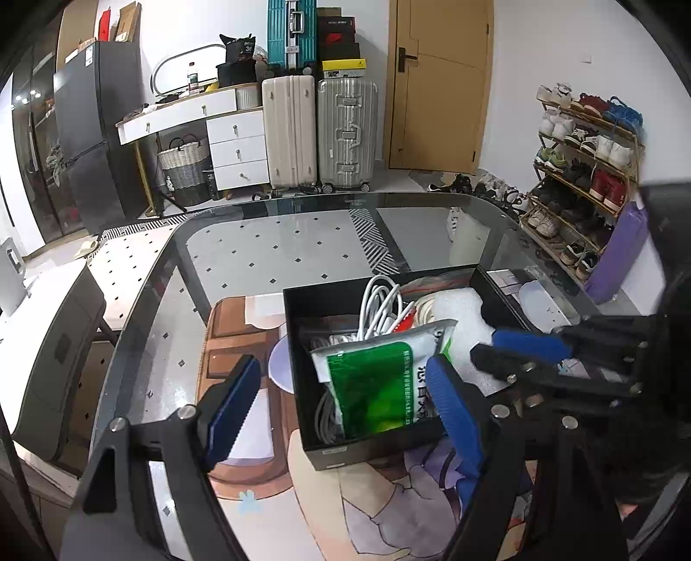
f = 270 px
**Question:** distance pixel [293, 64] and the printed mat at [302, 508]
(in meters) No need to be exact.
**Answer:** Approx. 1.69 metres

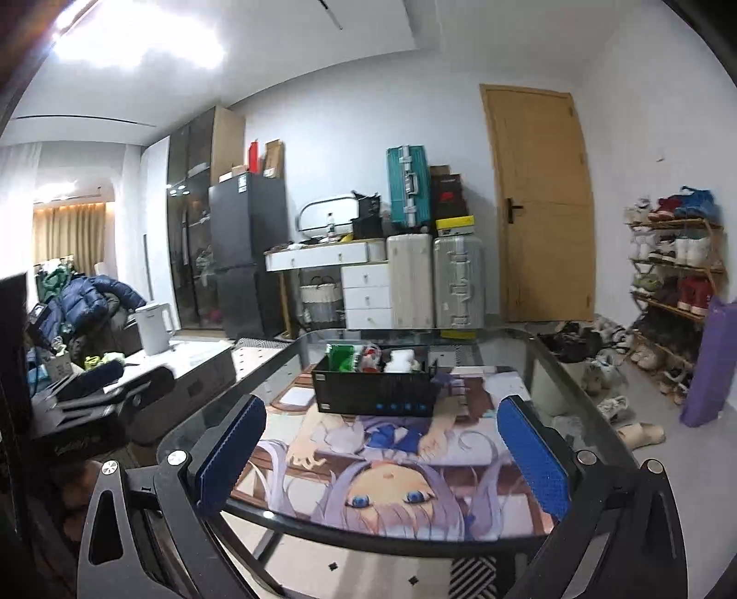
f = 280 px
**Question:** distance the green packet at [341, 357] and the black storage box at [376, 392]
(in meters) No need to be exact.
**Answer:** Approx. 0.07 metres

